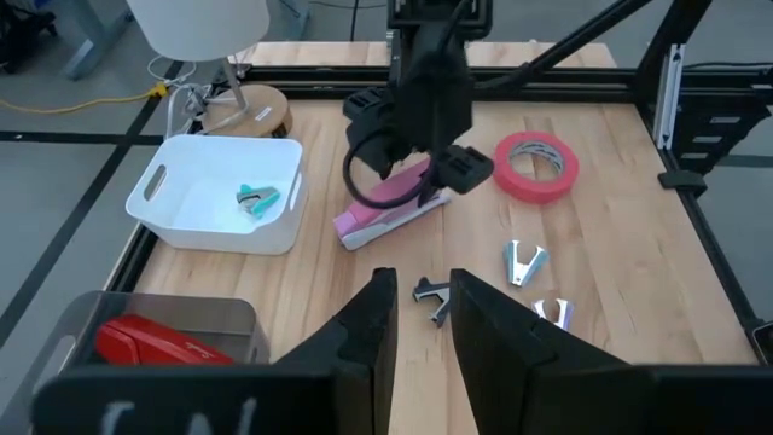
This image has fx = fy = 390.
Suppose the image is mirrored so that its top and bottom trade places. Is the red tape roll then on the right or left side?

Right.

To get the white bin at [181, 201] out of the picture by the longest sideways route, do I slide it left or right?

Right.

